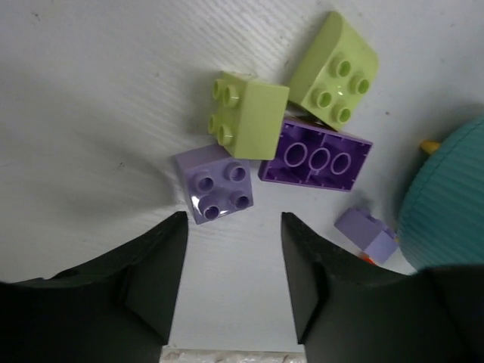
> Would nudging the camera leftward bring the upturned purple rectangular plastic brick @ (316, 160) closer to the middle of the view?
no
> Does moving the upturned purple rectangular plastic brick @ (316, 160) a short way to the right in the image take it farther from the small lilac square plastic brick @ (215, 184)?
yes
> Which side border of the image, left or right, has more space between it and the round teal plastic dish @ (446, 204)?
left
> Measuring sideways from the round teal plastic dish @ (446, 204), which edge of the frame, right or left, could a ruler reach in the shortest distance?
right
